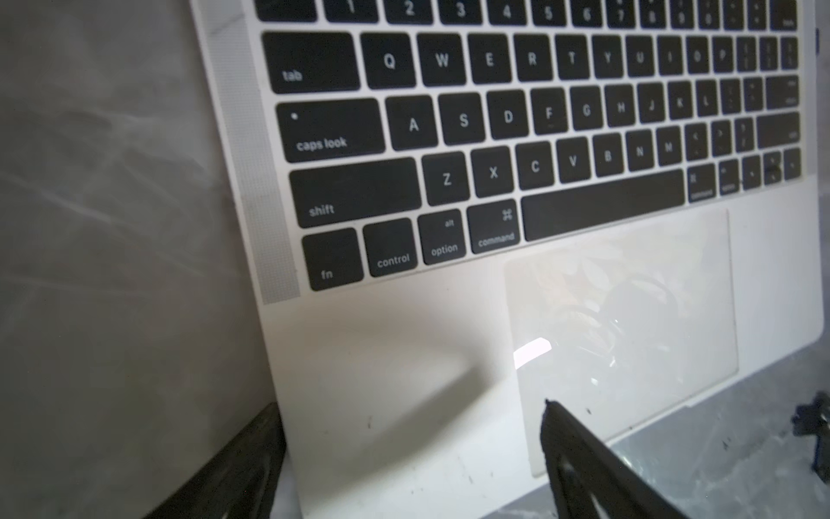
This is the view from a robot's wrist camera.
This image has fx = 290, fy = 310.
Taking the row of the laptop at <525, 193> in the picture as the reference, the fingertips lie below it.
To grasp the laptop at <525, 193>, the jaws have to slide right.
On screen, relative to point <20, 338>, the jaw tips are lower.
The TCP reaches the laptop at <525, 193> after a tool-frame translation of 4.3 cm to the right, 5.8 cm up and 4.7 cm forward.
